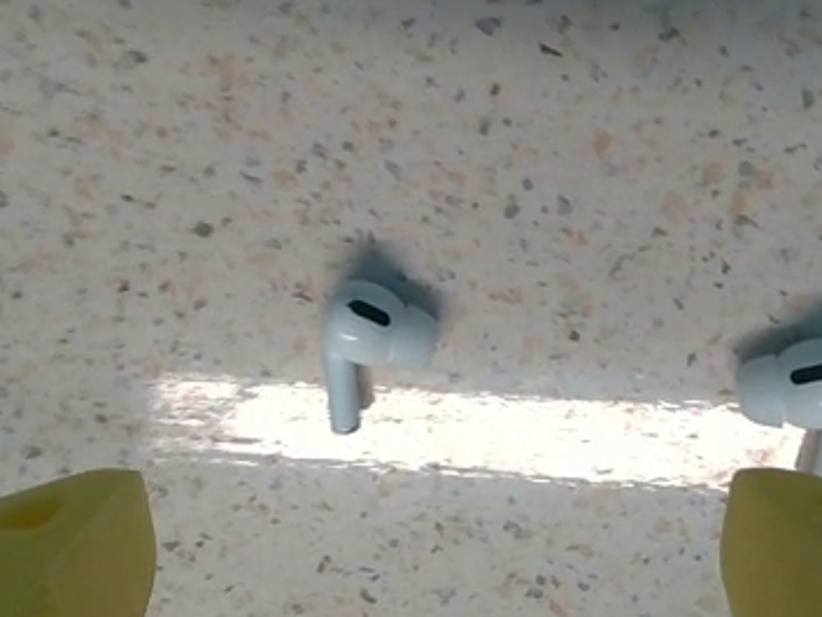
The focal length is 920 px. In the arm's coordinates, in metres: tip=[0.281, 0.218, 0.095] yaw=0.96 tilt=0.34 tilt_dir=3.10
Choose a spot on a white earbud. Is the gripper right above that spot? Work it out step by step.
White earbud: pixel (809, 387)
Going straight down, the gripper lands at: (517, 283)
Offset right in the image ≈ 0.051 m
Offset up in the image ≈ -0.012 m
Image right, in the arm's axes = (cos(yaw), sin(yaw)) = (cos(0.96), sin(0.96)) = (0.574, 0.819)
Image up, in the arm's axes = (-sin(yaw), cos(yaw)) = (-0.819, 0.574)
Move = offset right × image right + offset up × image up = 0.051 × (0.574, 0.819) + (-0.012) × (-0.819, 0.574) = (0.039, 0.035) m
New position = tip + move = (0.281, 0.218) + (0.039, 0.035) = (0.320, 0.253) m
Distance to move = √(0.039² + 0.035²) = 0.052 m
Lined up (within 0.02 m)? 0.052 ≥ 0.02, so no
